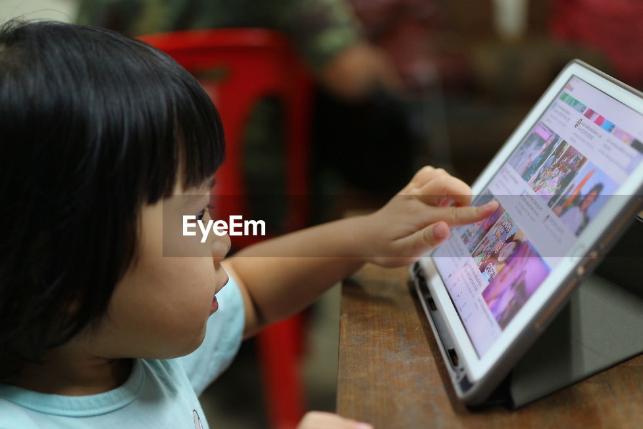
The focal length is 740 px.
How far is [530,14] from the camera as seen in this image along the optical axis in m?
3.26

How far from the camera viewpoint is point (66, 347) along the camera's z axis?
0.54 meters

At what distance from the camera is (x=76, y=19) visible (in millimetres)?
1613

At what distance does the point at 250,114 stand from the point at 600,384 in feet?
3.57

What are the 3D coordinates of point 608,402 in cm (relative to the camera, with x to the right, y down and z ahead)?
(19, 12, 50)

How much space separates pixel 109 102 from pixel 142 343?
0.59ft

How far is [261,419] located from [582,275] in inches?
55.0

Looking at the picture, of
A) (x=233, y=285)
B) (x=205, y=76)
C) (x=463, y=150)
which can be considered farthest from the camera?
(x=463, y=150)

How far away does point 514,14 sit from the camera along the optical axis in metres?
3.38

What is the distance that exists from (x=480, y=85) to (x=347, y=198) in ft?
2.81

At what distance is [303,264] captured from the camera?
755 millimetres

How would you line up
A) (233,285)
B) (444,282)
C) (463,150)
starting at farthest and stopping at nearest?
(463,150), (233,285), (444,282)

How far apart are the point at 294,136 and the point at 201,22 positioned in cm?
31

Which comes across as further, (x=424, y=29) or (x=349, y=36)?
(x=424, y=29)

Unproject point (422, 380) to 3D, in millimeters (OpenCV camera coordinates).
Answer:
(71, 117, 521)

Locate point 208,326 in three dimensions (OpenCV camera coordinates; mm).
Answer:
(-115, 113, 740)

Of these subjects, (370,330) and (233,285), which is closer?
(370,330)

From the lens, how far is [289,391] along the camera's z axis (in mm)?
1580

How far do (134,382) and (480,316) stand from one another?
28cm

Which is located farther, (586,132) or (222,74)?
(222,74)

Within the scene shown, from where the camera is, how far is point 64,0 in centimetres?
286

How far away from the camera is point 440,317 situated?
599 millimetres

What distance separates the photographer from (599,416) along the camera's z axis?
0.48 metres
